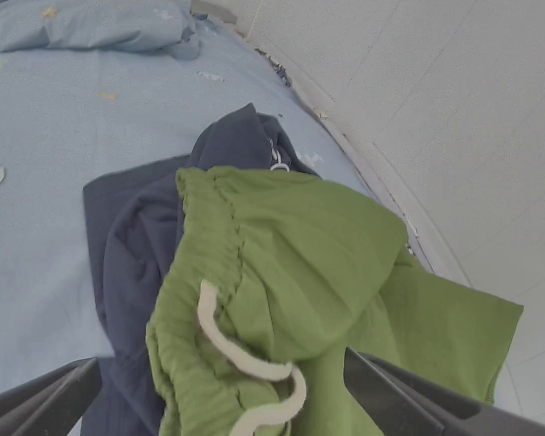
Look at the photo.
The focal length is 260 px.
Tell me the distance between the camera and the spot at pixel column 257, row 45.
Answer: I'd say 78.6 centimetres.
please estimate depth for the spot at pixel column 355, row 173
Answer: 44.3 centimetres.
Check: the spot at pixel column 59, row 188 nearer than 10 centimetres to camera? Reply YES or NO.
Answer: NO.
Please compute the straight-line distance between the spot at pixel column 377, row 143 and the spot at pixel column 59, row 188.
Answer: About 48.4 centimetres, straight-line.
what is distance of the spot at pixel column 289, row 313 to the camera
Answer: Estimated at 12.0 centimetres.
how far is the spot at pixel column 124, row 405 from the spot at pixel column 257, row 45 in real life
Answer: My estimate is 96.0 centimetres.
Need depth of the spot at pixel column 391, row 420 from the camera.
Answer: Around 6.2 centimetres.
